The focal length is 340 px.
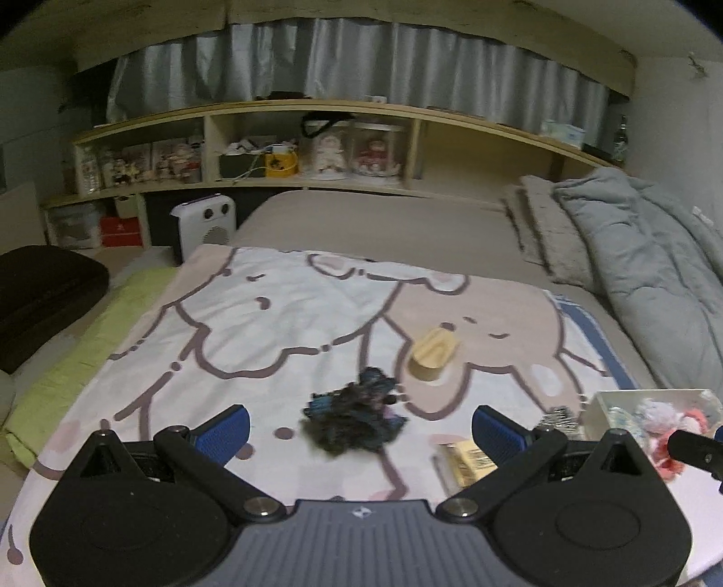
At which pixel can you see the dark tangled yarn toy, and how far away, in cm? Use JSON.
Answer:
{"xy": [355, 418], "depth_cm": 28.6}

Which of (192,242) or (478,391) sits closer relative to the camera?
(478,391)

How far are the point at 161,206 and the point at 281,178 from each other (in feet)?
1.671

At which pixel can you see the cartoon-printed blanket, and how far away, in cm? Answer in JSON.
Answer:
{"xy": [271, 325], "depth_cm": 45.4}

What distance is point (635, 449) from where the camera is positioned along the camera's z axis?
0.222 ft

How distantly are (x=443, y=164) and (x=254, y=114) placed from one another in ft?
2.610

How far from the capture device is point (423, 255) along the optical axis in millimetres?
720

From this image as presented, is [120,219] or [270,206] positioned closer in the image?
[270,206]

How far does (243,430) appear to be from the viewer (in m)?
0.122

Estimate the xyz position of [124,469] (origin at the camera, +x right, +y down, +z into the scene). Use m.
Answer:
(-0.059, 0.035, 0.063)

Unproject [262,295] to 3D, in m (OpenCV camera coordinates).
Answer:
(-0.152, -0.051, 0.504)

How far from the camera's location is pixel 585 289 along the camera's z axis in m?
0.733

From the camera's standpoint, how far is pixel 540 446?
81 millimetres

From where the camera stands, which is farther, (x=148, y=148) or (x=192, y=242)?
(x=148, y=148)

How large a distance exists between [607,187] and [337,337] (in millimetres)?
805

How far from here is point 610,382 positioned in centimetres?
40.8

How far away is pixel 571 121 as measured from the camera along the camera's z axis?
40.50 inches

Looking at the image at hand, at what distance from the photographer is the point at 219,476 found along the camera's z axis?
69mm
